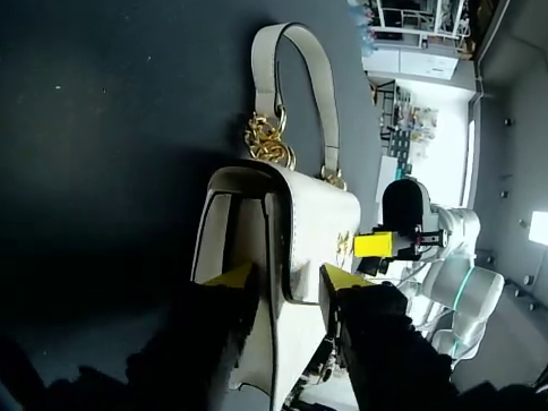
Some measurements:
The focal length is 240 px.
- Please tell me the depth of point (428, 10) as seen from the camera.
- ~204.5 cm
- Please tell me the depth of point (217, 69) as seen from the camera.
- ~10.5 cm
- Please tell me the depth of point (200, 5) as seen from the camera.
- ~7.9 cm
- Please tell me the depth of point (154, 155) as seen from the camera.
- ~8.8 cm
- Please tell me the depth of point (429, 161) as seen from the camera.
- ~437.6 cm
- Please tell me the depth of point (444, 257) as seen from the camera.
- ~33.2 cm
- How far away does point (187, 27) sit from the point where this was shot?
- ~7.9 cm
